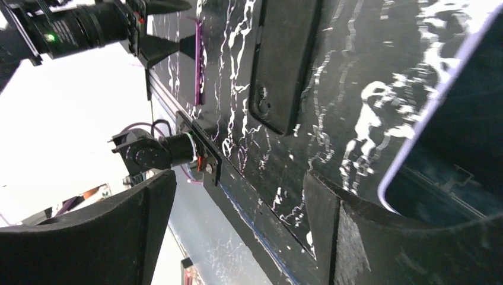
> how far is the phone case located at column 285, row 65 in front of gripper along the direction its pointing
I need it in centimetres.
Roughly 15.5 centimetres.
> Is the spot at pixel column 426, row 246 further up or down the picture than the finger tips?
In the picture, the spot at pixel column 426, row 246 appears further down.
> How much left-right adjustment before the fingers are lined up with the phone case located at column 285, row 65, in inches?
1.8 inches right, approximately.
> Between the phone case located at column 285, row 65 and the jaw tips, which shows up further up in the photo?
The phone case located at column 285, row 65 is further up in the photo.
